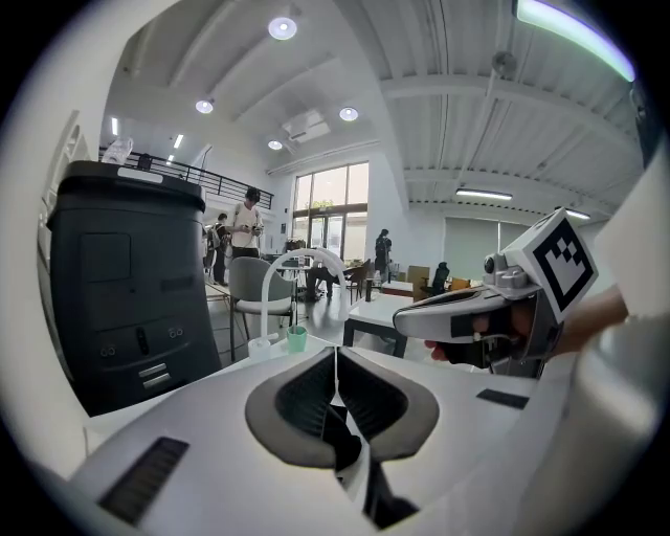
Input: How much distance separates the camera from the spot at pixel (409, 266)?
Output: About 435 centimetres
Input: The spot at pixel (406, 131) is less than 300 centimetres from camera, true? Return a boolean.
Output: True
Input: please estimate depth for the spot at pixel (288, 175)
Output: About 610 centimetres
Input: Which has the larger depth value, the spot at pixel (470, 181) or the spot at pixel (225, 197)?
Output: The spot at pixel (225, 197)
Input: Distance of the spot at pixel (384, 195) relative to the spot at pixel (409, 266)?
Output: About 230 centimetres
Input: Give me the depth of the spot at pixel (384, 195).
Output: About 448 centimetres
